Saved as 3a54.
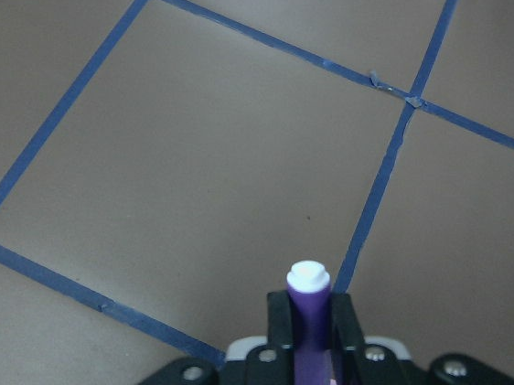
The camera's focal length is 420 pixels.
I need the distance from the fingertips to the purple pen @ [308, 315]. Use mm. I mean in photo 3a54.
25
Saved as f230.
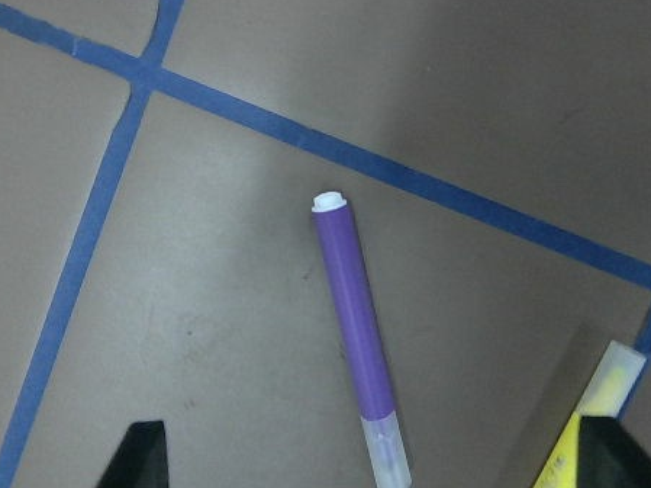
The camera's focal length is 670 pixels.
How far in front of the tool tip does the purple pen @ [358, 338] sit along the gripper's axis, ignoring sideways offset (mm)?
115
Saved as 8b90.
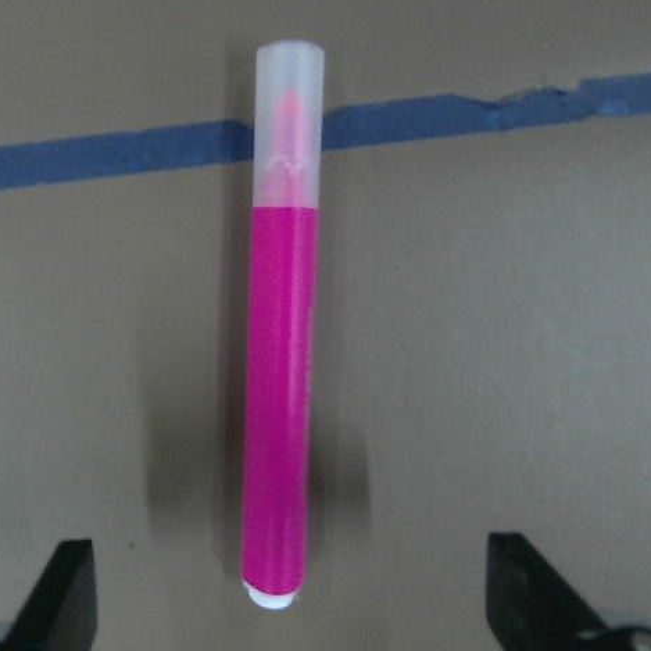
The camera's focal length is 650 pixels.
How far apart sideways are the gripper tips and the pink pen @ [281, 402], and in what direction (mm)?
2 to the left
